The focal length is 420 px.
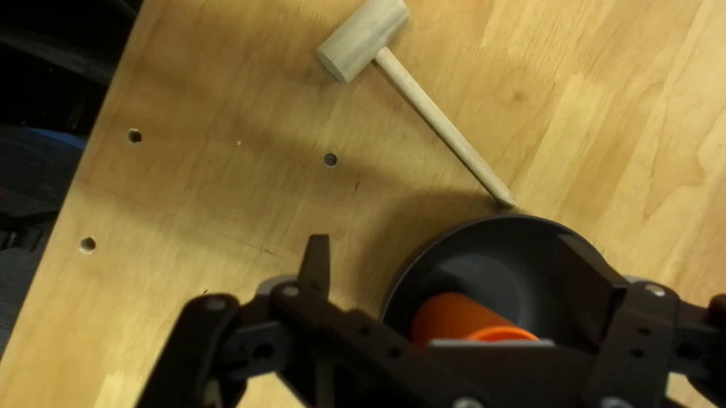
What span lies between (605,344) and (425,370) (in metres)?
0.041

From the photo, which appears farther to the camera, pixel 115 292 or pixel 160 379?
pixel 115 292

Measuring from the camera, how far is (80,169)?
277 mm

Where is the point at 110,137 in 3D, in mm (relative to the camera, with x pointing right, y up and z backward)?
(-169, 45, -277)

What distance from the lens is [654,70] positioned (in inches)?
13.15

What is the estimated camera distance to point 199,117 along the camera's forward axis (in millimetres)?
284

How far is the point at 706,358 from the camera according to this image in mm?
113

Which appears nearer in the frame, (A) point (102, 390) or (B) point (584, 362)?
(B) point (584, 362)

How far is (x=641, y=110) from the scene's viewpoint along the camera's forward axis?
1.102 ft

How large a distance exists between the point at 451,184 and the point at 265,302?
0.227 meters

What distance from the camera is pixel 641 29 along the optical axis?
0.328 m

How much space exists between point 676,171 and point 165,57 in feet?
1.329

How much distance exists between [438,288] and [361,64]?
0.567ft

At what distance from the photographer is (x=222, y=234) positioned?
0.970ft

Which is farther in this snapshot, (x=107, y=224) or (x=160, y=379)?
(x=107, y=224)

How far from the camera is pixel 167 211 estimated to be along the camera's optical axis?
0.945 feet

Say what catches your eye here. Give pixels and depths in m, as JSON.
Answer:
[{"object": "bowl", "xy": [482, 277], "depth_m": 0.324}, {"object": "cup", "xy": [454, 319], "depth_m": 0.258}]

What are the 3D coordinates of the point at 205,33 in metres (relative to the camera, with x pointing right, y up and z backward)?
(-0.107, 0.116, -0.279)
